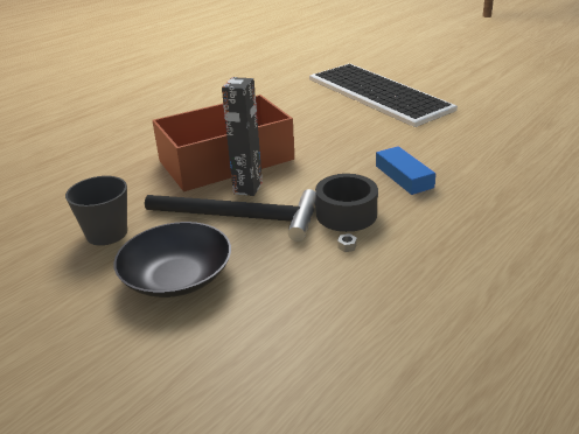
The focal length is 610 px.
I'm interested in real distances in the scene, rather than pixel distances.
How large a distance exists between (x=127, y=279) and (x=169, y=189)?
0.269m

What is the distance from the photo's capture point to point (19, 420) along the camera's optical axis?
68.9 centimetres

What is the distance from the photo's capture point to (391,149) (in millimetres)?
1102

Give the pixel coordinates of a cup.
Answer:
[102,216]

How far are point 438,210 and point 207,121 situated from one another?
475 mm

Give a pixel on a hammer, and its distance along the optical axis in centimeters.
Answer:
[242, 210], 98.0 centimeters

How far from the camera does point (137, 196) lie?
1068 mm

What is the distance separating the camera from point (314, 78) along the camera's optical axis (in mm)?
1472

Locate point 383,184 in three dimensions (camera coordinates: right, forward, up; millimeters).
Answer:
(164, 1061, 56)

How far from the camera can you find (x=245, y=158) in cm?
101.2

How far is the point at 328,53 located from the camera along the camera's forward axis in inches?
65.23

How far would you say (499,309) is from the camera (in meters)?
0.787

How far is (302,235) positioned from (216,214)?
6.17 inches

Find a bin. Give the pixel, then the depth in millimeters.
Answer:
[214, 152], 1064 millimeters

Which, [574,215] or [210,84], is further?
[210,84]

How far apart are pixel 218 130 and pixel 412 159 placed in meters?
0.383

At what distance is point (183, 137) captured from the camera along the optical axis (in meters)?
1.170

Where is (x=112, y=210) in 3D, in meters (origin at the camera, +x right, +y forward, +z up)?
(-0.259, 0.918, 0.010)

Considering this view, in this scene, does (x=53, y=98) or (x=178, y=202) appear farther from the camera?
(x=53, y=98)

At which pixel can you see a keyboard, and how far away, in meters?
[384,95], 1.356 meters
